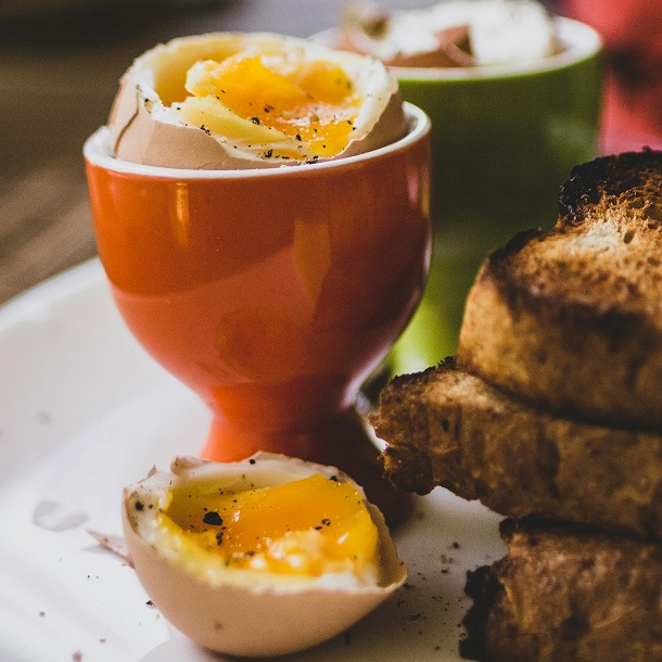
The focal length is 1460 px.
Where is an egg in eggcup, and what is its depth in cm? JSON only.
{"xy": [267, 239], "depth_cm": 20.9}
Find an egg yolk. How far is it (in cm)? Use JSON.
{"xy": [281, 526], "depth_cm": 19.8}
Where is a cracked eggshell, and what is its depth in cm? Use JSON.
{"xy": [203, 150], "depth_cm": 20.8}
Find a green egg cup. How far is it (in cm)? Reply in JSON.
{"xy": [495, 168], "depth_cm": 25.3}
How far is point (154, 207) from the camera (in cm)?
20.9
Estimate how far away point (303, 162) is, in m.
0.210
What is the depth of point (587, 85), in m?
0.256
